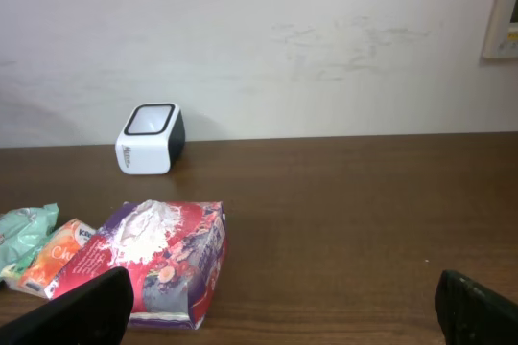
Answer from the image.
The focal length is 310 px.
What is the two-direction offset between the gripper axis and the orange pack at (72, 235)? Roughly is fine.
Go 0.21 m to the left and 0.12 m down.
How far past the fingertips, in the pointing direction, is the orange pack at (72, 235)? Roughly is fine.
Approx. 0.18 m.
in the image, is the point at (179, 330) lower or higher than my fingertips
The point at (179, 330) is lower in the image.
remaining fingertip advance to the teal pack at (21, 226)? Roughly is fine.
About 0.22 m along the axis.
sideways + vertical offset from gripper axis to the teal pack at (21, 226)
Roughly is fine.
Aligning the claw with the teal pack at (21, 226) in the gripper's frame takes 0.29 m to the left and 0.13 m down.
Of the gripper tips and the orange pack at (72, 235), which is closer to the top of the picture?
The orange pack at (72, 235) is nearer the top of the picture than the gripper tips.
